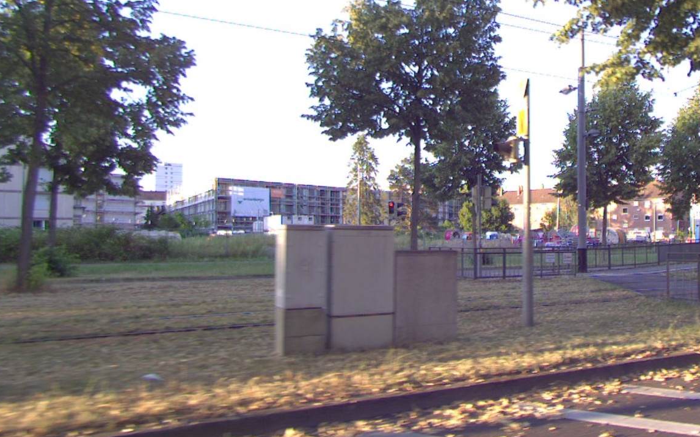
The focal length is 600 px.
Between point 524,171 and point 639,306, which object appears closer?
point 524,171

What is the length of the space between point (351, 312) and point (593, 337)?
2767 millimetres

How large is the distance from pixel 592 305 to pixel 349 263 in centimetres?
539

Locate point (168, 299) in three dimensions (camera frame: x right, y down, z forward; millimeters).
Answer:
(-3298, 1456, 11862)

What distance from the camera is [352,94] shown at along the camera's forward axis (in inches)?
712

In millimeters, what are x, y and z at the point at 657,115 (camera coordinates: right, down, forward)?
(18772, -6121, 34442)

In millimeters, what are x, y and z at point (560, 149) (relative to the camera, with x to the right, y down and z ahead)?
(13808, -4372, 37963)

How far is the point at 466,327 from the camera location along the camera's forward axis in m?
8.27

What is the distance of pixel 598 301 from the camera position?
10.5 metres

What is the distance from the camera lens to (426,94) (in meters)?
18.7

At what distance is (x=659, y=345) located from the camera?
618 centimetres

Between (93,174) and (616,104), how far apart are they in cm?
2797

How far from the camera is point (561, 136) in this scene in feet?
126

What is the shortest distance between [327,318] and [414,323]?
1.09m

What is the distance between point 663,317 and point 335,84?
11.3 metres

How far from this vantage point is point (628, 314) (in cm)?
838

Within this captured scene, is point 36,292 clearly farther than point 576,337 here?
Yes

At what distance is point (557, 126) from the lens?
36857 mm

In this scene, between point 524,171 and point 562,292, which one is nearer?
point 524,171

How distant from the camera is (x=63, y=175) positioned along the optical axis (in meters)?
26.7

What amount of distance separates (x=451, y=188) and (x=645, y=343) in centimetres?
2620

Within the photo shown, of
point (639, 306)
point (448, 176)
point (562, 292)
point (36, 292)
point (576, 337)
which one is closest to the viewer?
point (576, 337)

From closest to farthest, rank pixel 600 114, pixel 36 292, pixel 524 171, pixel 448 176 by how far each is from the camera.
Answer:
pixel 524 171, pixel 36 292, pixel 448 176, pixel 600 114
